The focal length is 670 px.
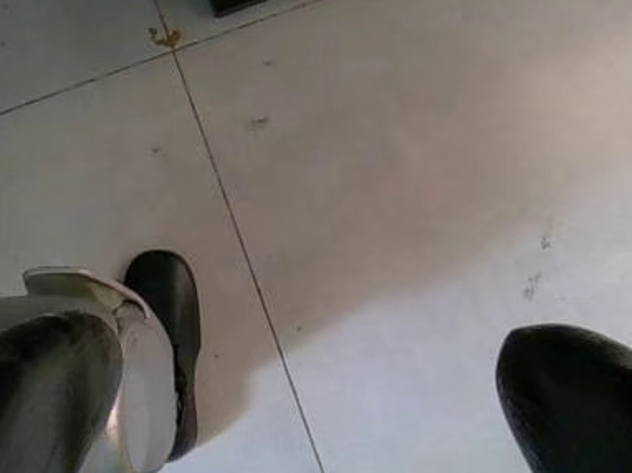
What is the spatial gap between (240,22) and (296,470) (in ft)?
1.364

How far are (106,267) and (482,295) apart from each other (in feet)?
1.154

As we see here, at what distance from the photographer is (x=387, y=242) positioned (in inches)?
24.84

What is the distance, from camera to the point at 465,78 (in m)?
0.630

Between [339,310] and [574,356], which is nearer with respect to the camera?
[574,356]

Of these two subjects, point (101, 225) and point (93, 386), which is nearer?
point (93, 386)

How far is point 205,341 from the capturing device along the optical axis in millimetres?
633

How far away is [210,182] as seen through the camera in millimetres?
621

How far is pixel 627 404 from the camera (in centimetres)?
7.6

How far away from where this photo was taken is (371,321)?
635mm

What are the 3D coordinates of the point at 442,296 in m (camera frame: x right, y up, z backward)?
(0.116, -0.057, -0.636)

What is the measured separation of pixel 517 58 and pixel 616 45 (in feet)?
0.295

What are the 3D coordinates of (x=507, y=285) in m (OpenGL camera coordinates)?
(0.175, -0.046, -0.641)

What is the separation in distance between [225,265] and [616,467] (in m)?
0.563

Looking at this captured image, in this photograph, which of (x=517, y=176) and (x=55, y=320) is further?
(x=517, y=176)

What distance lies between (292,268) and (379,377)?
0.133 metres

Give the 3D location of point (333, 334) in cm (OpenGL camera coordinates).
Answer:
(1.5, -9.3, -63.4)

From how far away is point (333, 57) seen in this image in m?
0.621

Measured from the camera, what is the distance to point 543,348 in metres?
0.094

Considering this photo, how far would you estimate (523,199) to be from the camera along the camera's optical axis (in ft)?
2.097

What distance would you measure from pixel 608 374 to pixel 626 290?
0.624 m
